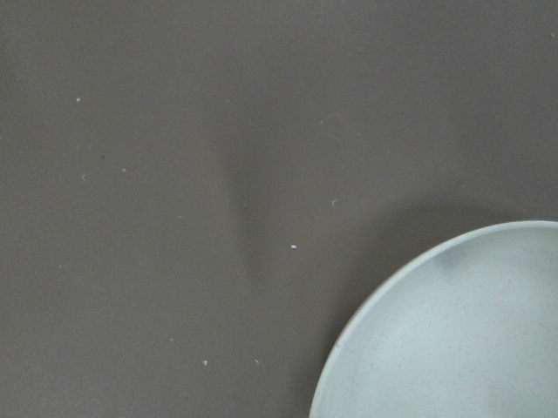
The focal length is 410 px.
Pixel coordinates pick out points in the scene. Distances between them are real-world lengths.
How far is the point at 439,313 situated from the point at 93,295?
0.547 feet

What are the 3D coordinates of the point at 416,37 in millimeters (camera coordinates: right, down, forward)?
(66, -84, 194)

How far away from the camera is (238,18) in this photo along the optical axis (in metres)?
0.18

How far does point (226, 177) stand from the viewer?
0.19 m

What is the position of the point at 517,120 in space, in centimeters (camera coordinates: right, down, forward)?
(12.0, -4.6, 20.4)

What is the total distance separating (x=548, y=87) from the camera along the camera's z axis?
20.5 cm

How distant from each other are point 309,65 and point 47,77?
11.7cm

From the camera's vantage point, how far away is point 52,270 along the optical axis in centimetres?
18.6

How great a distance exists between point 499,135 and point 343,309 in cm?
11.8

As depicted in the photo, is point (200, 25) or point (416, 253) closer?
point (200, 25)

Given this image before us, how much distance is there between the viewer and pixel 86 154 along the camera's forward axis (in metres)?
0.18

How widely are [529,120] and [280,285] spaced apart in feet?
0.50

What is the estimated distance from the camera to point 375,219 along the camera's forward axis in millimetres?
201

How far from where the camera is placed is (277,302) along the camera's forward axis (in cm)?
19.9

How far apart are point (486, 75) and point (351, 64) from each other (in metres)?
0.07

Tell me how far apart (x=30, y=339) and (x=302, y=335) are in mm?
128

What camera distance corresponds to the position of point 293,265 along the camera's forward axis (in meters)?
0.20

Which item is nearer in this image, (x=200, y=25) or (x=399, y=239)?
(x=200, y=25)

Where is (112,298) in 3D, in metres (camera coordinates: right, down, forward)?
(-0.078, 0.041, 0.190)

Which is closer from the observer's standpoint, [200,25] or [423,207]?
[200,25]

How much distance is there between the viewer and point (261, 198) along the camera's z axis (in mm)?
193
